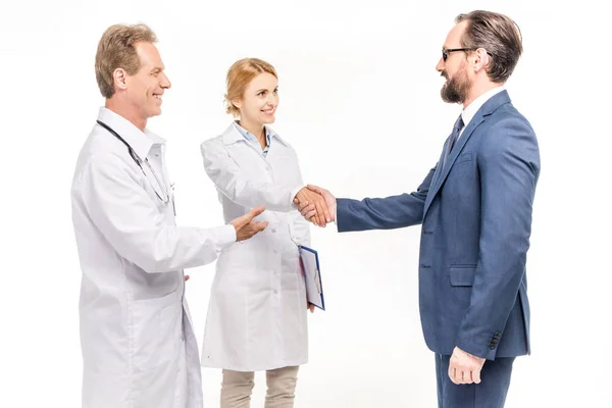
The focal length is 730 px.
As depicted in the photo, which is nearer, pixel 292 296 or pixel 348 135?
pixel 292 296

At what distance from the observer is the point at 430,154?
494cm

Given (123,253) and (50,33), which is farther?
(50,33)

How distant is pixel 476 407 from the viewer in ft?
8.64

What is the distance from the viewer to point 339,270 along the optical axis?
5.04 metres

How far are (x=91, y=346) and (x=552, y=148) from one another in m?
3.45

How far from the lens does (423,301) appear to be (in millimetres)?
2779

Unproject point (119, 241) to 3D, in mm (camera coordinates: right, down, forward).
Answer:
(-652, 130, 2539)

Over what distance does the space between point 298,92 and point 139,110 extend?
2.32 m

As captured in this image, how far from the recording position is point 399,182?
4910mm

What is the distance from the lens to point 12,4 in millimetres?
4793

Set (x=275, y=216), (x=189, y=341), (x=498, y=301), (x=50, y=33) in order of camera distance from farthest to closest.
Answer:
(x=50, y=33) → (x=275, y=216) → (x=189, y=341) → (x=498, y=301)

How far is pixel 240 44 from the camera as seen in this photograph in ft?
16.2

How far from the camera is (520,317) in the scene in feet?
8.59

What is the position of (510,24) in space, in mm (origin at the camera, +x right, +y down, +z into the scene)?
(757, -663, 2686)

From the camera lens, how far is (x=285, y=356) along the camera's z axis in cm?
346

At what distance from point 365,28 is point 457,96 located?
7.52 ft

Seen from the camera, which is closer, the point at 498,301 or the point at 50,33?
the point at 498,301

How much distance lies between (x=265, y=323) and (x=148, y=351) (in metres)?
0.88

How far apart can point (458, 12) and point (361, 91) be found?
0.85 meters

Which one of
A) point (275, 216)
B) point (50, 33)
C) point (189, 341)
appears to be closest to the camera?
point (189, 341)

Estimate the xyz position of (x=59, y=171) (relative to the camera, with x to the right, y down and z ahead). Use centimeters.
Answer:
(-164, -21, 484)

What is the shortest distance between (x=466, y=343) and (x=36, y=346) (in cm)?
331
